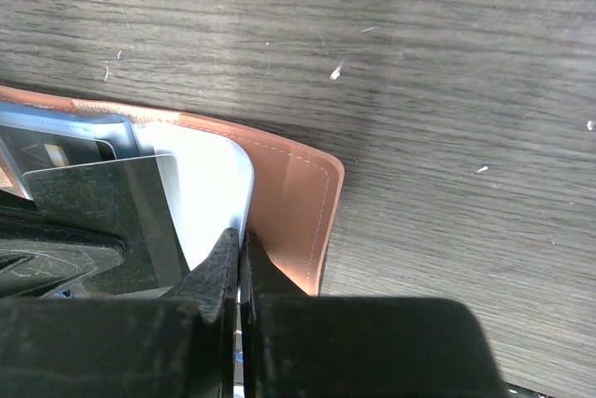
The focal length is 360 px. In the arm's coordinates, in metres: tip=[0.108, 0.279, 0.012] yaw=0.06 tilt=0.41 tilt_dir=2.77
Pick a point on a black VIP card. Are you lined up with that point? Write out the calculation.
Black VIP card: at (42, 151)
Spot straight below the gripper: (245, 231)
Error right in the picture ≈ -0.084 m
Error up in the picture ≈ 0.029 m
Picture right, in the arm's axes = (cos(yaw), sin(yaw)) = (cos(0.06), sin(0.06)) = (0.998, 0.060)
Picture up, in the arm's axes = (-sin(yaw), cos(yaw)) = (-0.060, 0.998)
Move = error right · picture right + error up · picture up = -0.084 · (0.998, 0.060) + 0.029 · (-0.060, 0.998) = (-0.086, 0.024) m
Goal = tip + move = (0.108, 0.279) + (-0.086, 0.024) = (0.022, 0.303) m
Distance to move = √((-0.086)² + 0.024²) = 0.089 m
Lined up (within 0.02 m)? 0.089 ≥ 0.02, so no
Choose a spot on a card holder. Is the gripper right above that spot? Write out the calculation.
Card holder: at (298, 182)
Spot straight below the gripper: (245, 231)
Error right in the picture ≈ 0.021 m
Error up in the picture ≈ 0.035 m
Picture right, in the arm's axes = (cos(yaw), sin(yaw)) = (cos(0.06), sin(0.06)) = (0.998, 0.060)
Picture up, in the arm's axes = (-sin(yaw), cos(yaw)) = (-0.060, 0.998)
Move = error right · picture right + error up · picture up = 0.021 · (0.998, 0.060) + 0.035 · (-0.060, 0.998) = (0.019, 0.036) m
Goal = tip + move = (0.108, 0.279) + (0.019, 0.036) = (0.127, 0.315) m
Distance to move = √(0.019² + 0.036²) = 0.041 m
Lined up (within 0.02 m)? 0.041 ≥ 0.02, so no
